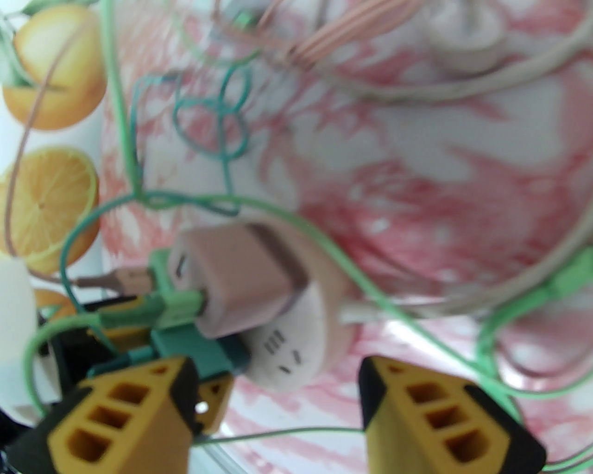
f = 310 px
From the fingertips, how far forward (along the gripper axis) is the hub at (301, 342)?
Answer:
Approximately 3.8 centimetres
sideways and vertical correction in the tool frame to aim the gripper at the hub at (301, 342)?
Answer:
0.8 centimetres to the right, 2.6 centimetres down
